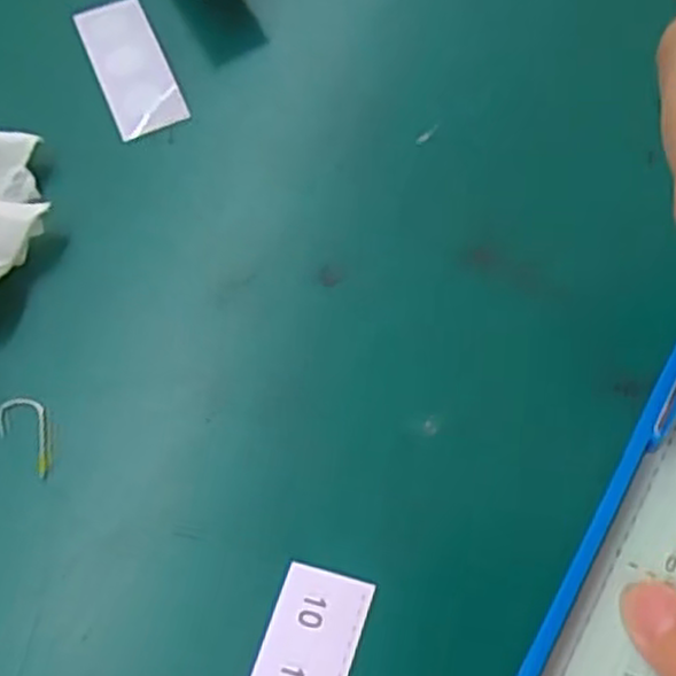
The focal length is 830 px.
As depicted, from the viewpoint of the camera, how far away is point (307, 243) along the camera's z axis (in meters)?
0.206

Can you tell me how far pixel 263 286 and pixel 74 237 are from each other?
5.4 cm

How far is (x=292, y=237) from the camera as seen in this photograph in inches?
8.14

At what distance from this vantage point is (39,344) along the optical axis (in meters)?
0.202

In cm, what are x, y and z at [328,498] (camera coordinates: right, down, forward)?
(-0.2, 3.4, 17.6)

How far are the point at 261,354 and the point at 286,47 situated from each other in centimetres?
10.2

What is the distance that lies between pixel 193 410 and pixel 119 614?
0.046 meters

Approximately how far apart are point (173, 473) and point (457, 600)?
6.6cm

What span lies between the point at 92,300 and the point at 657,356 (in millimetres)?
134

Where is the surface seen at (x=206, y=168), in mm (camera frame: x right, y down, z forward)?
(-33, -43, 219)

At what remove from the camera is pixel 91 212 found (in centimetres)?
22.0

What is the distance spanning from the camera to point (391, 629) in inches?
6.47

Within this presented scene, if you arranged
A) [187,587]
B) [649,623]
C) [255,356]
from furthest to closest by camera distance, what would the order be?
[255,356] > [187,587] > [649,623]

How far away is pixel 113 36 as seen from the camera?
0.777ft

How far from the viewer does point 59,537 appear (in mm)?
178

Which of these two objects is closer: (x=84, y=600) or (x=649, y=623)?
(x=649, y=623)

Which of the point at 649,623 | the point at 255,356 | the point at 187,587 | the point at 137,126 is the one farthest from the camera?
the point at 137,126

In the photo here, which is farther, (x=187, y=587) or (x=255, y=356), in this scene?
(x=255, y=356)

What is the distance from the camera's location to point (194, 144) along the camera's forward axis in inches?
8.76

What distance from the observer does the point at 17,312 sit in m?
0.208

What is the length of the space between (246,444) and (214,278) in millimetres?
44

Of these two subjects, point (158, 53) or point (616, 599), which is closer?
point (616, 599)

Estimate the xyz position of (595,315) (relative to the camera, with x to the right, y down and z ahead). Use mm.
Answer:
(60, -5, 193)
